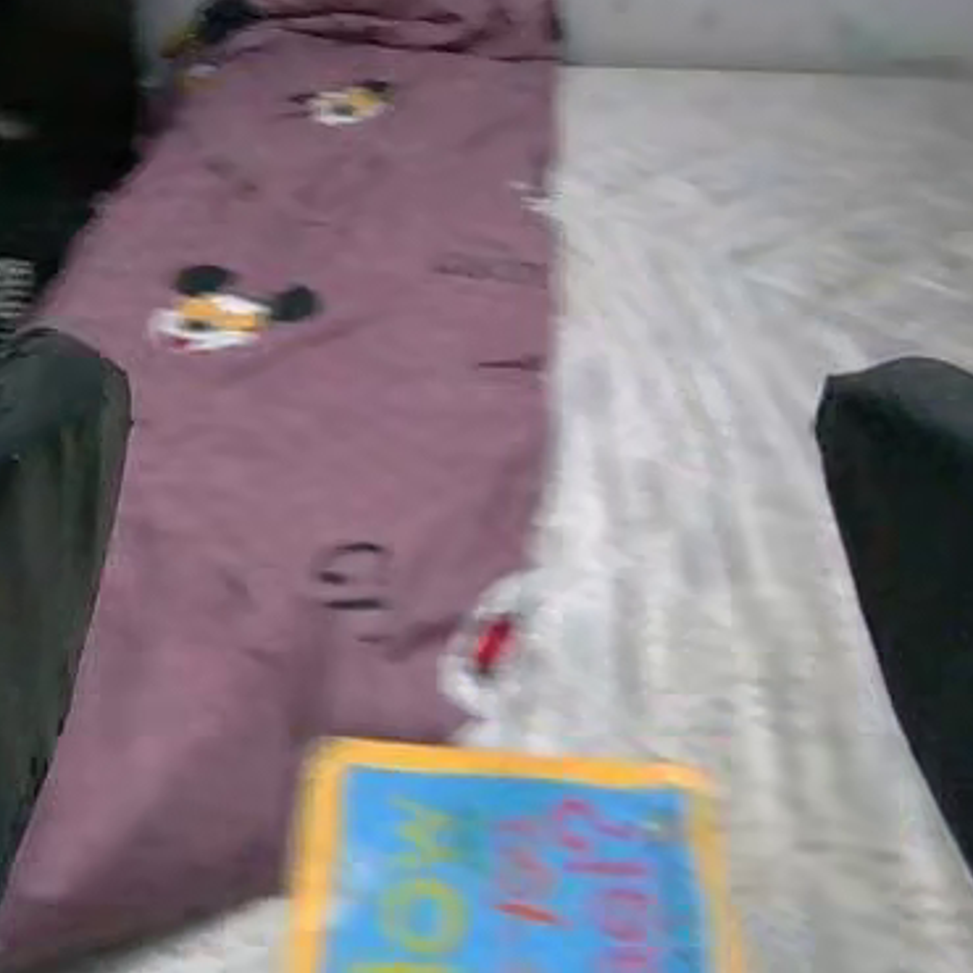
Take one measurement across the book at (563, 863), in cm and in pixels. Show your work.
True span ≈ 18.8 cm
Edge pixels: (290, 863), (724, 863)
Apparent span = 724 - 290 = 434 px
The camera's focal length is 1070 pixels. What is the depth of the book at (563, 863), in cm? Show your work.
Depth = focal length × true span / apparent span = 1070 × 18.8 / 434 = 46.4 cm
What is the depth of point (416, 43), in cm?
136.8
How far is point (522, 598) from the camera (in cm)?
59.6
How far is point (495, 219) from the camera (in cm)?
97.6
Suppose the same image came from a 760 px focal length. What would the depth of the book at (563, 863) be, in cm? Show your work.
Depth = focal length × true span / apparent span = 760 × 18.8 / 434 = 32.9 cm
